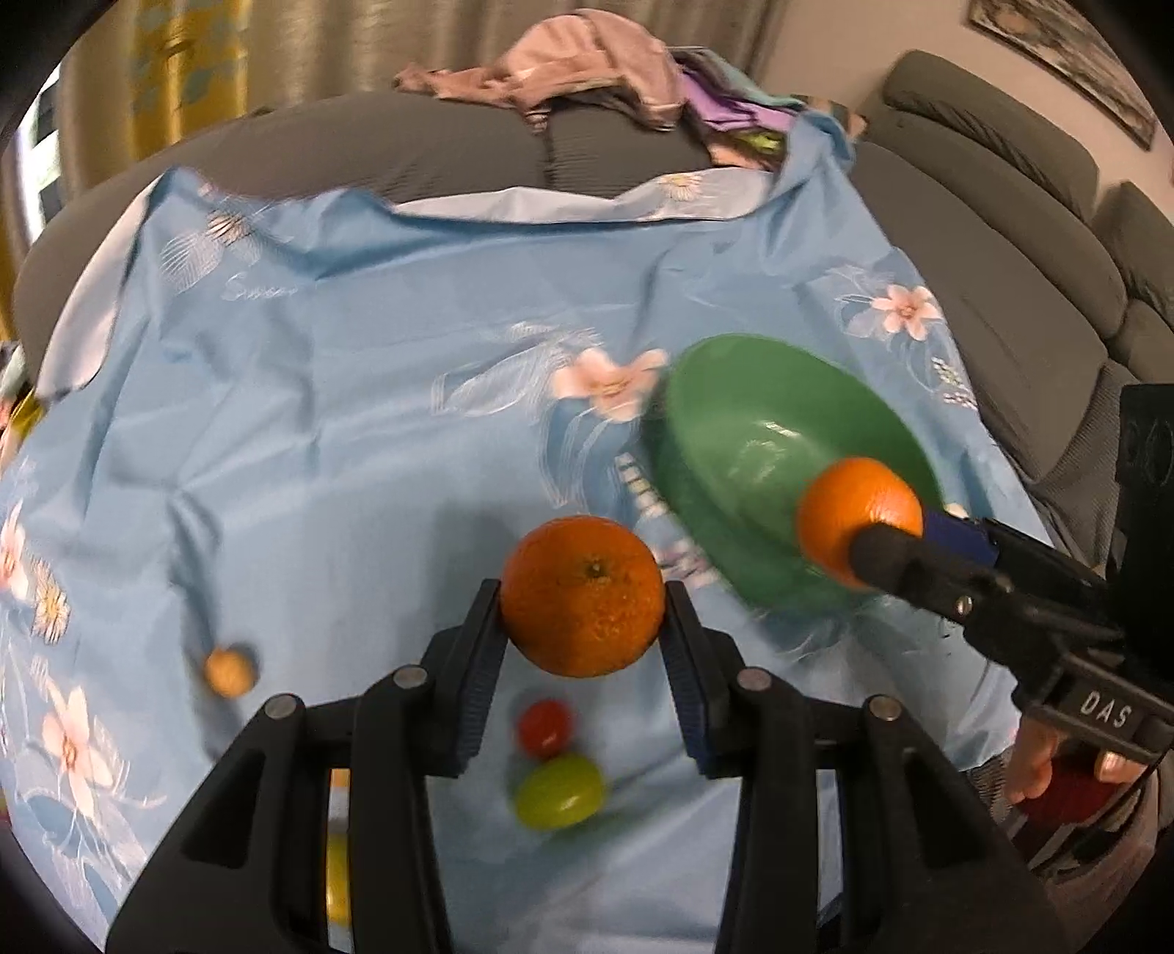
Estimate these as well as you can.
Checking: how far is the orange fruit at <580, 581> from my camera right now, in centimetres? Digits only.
9.7
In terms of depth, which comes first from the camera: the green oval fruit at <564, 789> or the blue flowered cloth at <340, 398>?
green oval fruit
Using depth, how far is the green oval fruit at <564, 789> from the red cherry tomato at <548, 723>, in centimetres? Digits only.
3.3
